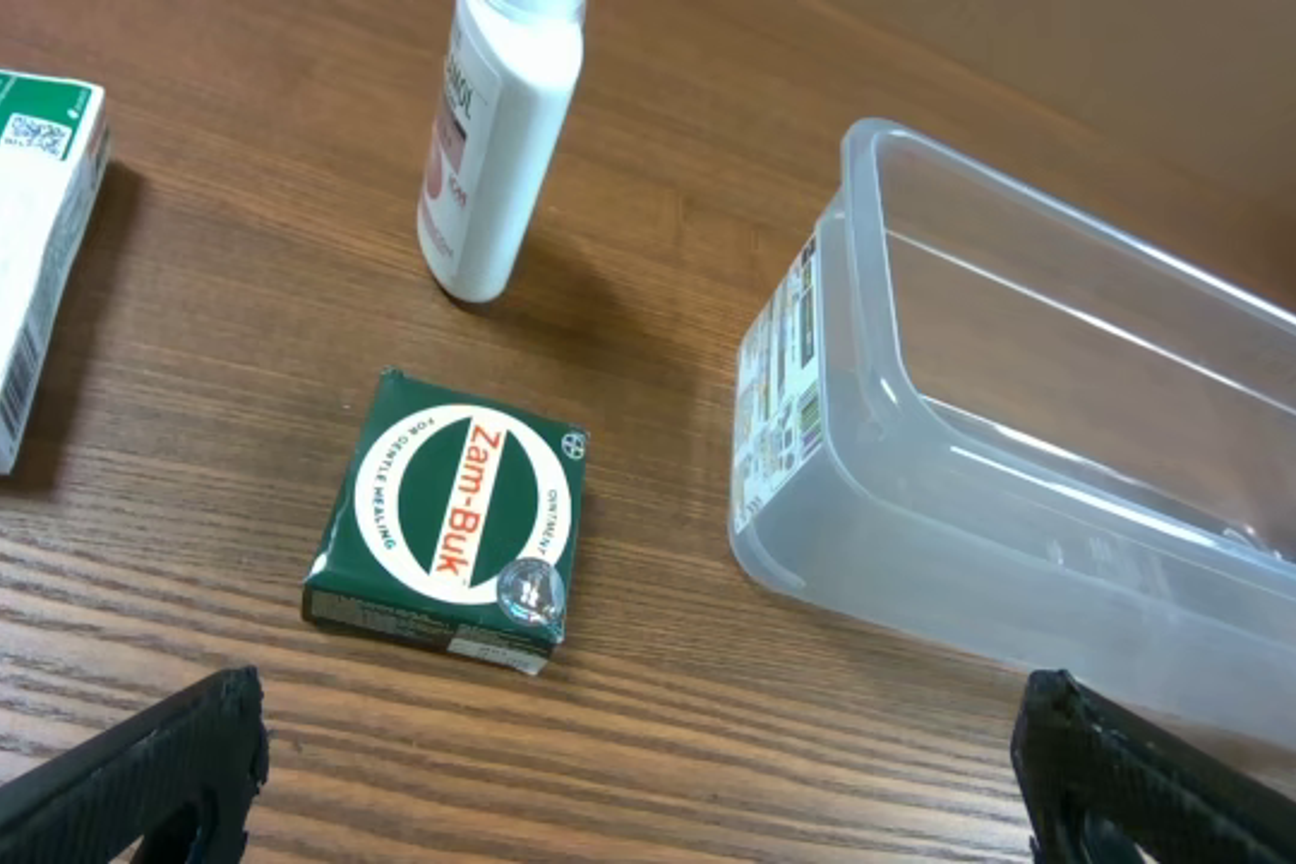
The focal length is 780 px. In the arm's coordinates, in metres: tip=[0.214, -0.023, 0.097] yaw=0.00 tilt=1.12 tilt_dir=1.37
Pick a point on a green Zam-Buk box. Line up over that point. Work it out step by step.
Green Zam-Buk box: pixel (442, 567)
Spot straight below the gripper: (460, 838)
Offset right in the picture ≈ -0.016 m
Offset up in the picture ≈ 0.055 m
Picture right, in the arm's axes = (cos(yaw), sin(yaw)) = (cos(0.00), sin(0.00)) = (1.000, 0.000)
Picture up, in the arm's axes = (-sin(yaw), cos(yaw)) = (0.000, 1.000)
Move = offset right × picture right + offset up × picture up = -0.016 × (1.000, 0.000) + 0.055 × (0.000, 1.000) = (-0.016, 0.055) m
Target = tip + move = (0.214, -0.023) + (-0.016, 0.055) = (0.198, 0.032) m
Length of the move = √((-0.016)² + 0.055²) = 0.057 m
Lined up before moving (within 0.02 m)? 0.057 ≥ 0.02, so no
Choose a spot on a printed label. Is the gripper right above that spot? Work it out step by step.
Printed label: pixel (469, 94)
Spot straight below the gripper: (460, 838)
Offset right in the picture ≈ -0.036 m
Offset up in the picture ≈ 0.168 m
Picture right, in the arm's axes = (cos(yaw), sin(yaw)) = (cos(0.00), sin(0.00)) = (1.000, 0.000)
Picture up, in the arm's axes = (-sin(yaw), cos(yaw)) = (0.000, 1.000)
Move = offset right × picture right + offset up × picture up = -0.036 × (1.000, 0.000) + 0.168 × (0.000, 1.000) = (-0.036, 0.168) m
Target = tip + move = (0.214, -0.023) + (-0.036, 0.168) = (0.178, 0.145) m
Length of the move = √((-0.036)² + 0.168²) = 0.172 m
Lined up (within 0.02 m)? 0.172 ≥ 0.02, so no
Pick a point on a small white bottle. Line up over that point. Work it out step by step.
Small white bottle: pixel (495, 178)
Spot straight below the gripper: (460, 838)
Offset right in the picture ≈ -0.023 m (measured parallel to the ground, though from here the point appears right of the landing spot)
Offset up in the picture ≈ 0.163 m
Picture right, in the arm's axes = (cos(yaw), sin(yaw)) = (cos(0.00), sin(0.00)) = (1.000, 0.000)
Picture up, in the arm's axes = (-sin(yaw), cos(yaw)) = (0.000, 1.000)
Move = offset right × picture right + offset up × picture up = -0.023 × (1.000, 0.000) + 0.163 × (0.000, 1.000) = (-0.023, 0.163) m
Target = tip + move = (0.214, -0.023) + (-0.023, 0.163) = (0.191, 0.140) m
Length of the move = √((-0.023)² + 0.163²) = 0.165 m
Lined up before moving (within 0.02 m)? 0.165 ≥ 0.02, so no
